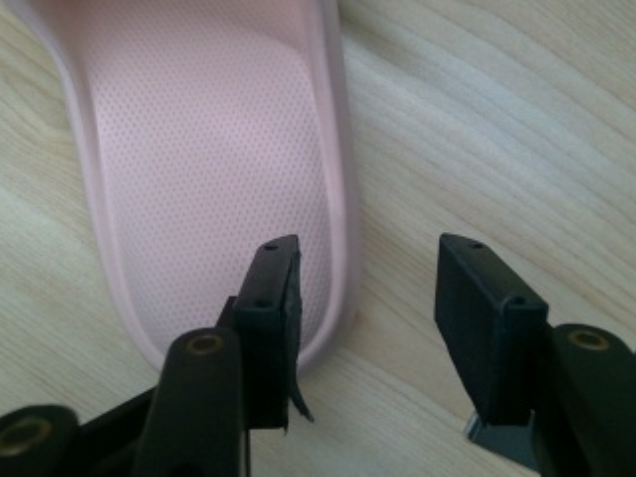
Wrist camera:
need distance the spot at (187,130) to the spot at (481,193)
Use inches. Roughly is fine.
around 4 inches
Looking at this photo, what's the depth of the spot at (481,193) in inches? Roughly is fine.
around 7 inches
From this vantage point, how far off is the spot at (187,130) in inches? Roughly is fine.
around 5 inches
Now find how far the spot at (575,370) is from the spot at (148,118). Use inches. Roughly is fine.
around 5 inches
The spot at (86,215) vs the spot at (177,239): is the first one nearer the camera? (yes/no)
no
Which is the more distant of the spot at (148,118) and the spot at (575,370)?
the spot at (148,118)
